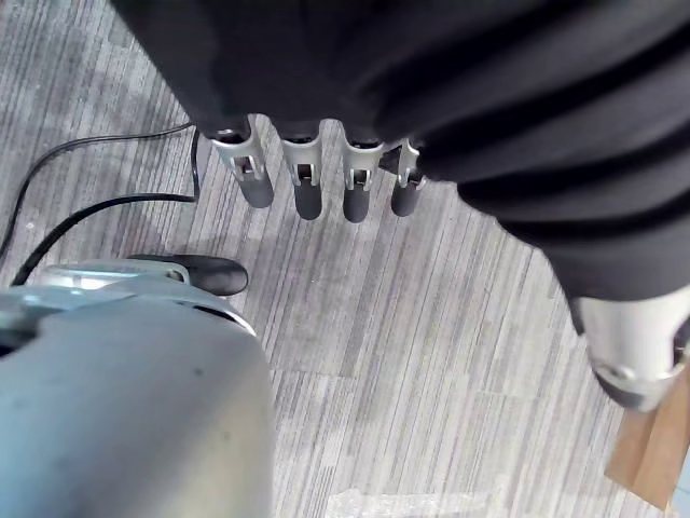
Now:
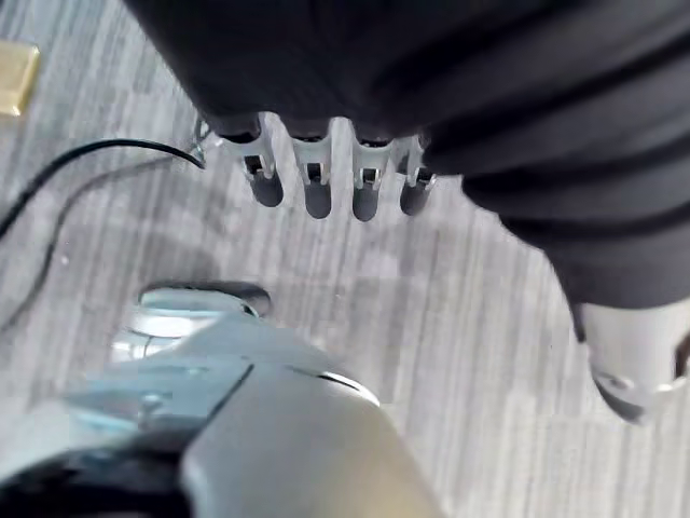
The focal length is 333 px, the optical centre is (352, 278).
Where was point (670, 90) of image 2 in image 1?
on the gripper
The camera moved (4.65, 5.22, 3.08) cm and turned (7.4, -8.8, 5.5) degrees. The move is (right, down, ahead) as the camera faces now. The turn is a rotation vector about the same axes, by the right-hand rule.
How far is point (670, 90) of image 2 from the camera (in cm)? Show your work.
Match in image 1: it moves with the camera, so can't triangulate
Depth by eye ≈ 4.7 cm
